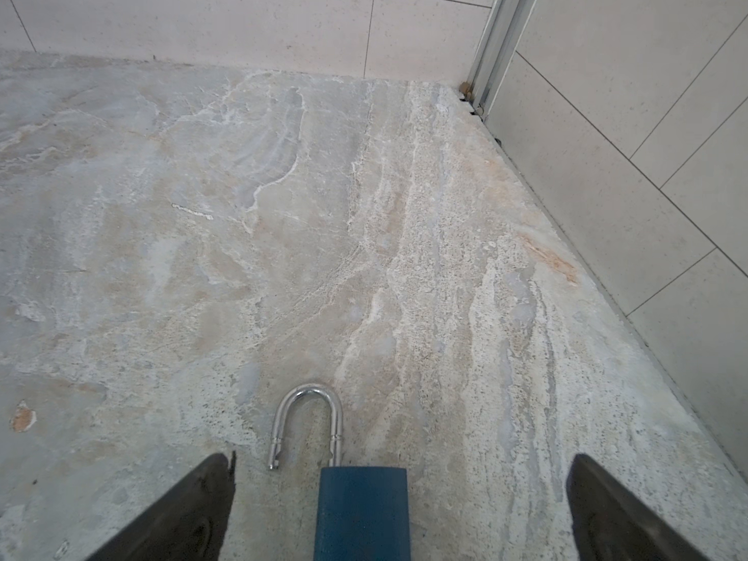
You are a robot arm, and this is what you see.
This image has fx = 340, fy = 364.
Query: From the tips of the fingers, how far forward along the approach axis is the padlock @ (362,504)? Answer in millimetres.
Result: 25 millimetres
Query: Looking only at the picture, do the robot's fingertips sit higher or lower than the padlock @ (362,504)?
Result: Higher
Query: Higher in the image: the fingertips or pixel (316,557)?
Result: The fingertips
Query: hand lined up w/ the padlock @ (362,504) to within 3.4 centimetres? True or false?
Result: False
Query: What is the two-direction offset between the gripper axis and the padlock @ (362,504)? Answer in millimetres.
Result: 10 millimetres left / 51 millimetres down
